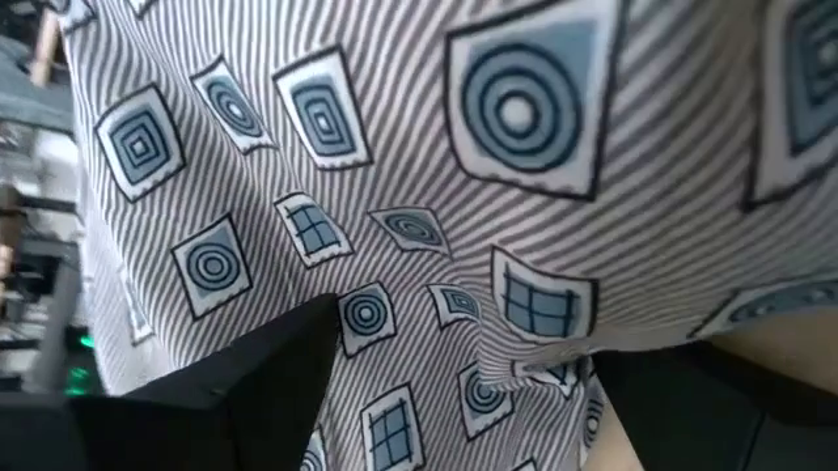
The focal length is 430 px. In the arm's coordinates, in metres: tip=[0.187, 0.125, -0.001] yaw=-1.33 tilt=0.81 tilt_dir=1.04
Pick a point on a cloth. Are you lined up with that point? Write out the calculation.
Cloth: pixel (519, 250)
Spot straight below the gripper: (462, 314)
Offset right in the image ≈ 0.034 m
Offset up in the image ≈ 0.009 m
Image right, in the arm's axes = (cos(yaw), sin(yaw)) = (cos(-1.33), sin(-1.33)) = (0.238, -0.971)
Image up, in the arm's axes = (-sin(yaw), cos(yaw)) = (0.971, 0.238)
Move = offset right × image right + offset up × image up = 0.034 × (0.238, -0.971) + 0.009 × (0.971, 0.238) = (0.017, -0.031) m
Target = tip + move = (0.187, 0.125) + (0.017, -0.031) = (0.204, 0.094) m
Distance to move = √(0.017² + (-0.031)²) = 0.035 m
Lined up (within 0.02 m)? 0.035 ≥ 0.02, so no
